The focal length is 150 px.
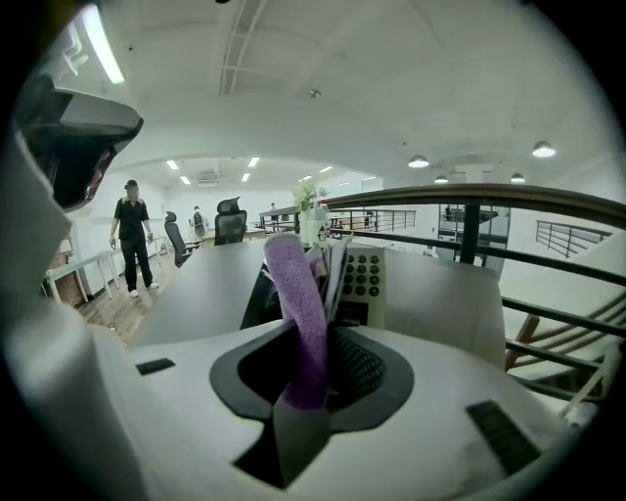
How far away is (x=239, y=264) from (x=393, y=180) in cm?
577.9

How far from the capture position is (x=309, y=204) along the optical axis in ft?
2.26

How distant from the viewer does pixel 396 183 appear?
15.965ft

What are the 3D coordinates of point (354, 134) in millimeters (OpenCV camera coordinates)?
(1028, -2813, 3137)

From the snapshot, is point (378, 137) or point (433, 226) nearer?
point (378, 137)

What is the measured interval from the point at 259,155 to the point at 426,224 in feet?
24.13

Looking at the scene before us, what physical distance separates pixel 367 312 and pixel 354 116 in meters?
4.18

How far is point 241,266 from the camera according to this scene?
0.49m

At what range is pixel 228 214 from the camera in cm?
140.8

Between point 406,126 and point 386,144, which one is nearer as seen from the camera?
point 406,126

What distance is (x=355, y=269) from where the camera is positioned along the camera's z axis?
14.8 cm

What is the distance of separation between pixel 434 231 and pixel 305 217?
7.75m

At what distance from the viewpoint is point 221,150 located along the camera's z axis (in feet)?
7.00

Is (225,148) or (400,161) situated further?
(400,161)

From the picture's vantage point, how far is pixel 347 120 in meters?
2.85

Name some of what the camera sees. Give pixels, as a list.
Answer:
- cloth [297, 284]

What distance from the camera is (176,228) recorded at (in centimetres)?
181.9

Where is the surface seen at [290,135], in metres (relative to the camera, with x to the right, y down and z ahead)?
(-0.488, -2.275, 2.606)
